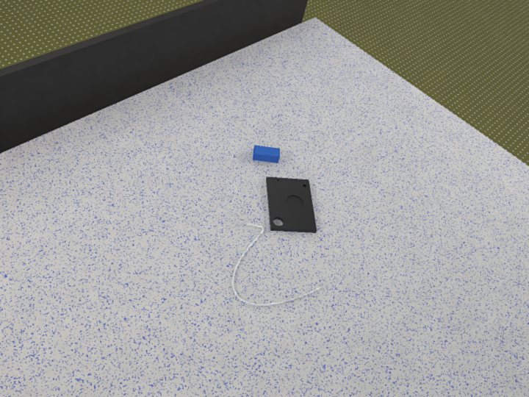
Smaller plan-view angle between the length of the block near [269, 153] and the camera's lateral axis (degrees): 0
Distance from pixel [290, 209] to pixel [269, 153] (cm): 15
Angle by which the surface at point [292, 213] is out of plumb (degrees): 88
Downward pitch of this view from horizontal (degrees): 50
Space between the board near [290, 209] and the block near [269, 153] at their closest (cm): 5
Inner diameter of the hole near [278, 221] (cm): 2
